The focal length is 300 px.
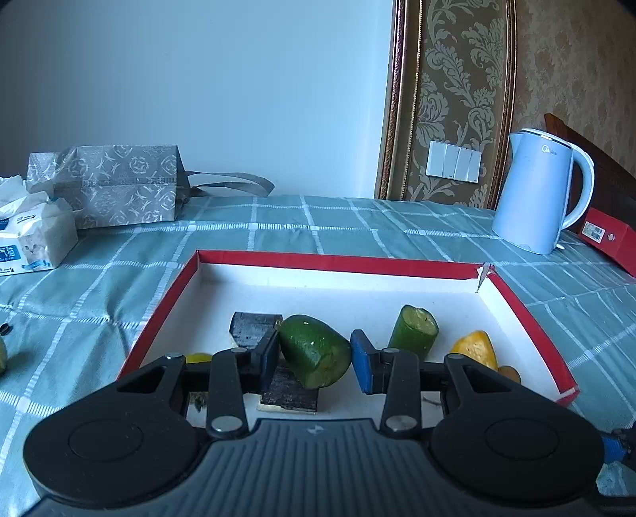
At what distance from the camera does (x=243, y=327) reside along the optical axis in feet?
0.610

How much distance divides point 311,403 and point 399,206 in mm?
520

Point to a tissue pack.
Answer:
(30,235)

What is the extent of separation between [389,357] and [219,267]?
22.6 cm

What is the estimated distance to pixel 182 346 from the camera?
0.677 feet

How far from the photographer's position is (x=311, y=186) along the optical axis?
70.9 centimetres

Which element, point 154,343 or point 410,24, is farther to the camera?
point 410,24

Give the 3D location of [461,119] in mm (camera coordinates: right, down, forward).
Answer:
(375, -371, 630)

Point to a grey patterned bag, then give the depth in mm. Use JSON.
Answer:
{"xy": [115, 187], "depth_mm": 371}

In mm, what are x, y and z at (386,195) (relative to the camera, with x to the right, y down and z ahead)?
(172, -167, 683)

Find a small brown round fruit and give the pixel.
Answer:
(509, 373)

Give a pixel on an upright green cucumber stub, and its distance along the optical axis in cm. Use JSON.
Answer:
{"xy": [413, 332], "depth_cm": 20.0}

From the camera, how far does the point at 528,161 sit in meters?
0.428

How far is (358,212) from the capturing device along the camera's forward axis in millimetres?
527

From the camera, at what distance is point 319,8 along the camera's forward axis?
50.1 centimetres

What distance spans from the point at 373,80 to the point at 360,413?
0.688 m

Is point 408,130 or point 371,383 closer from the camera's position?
point 371,383

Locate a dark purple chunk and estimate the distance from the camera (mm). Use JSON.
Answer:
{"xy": [253, 328], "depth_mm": 186}

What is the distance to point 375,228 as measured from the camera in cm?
46.4

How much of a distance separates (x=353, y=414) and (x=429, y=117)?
679 millimetres

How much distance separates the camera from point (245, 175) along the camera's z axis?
51.6cm

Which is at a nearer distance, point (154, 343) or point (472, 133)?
point (154, 343)

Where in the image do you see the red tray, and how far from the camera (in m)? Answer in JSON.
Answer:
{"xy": [159, 314], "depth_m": 0.199}
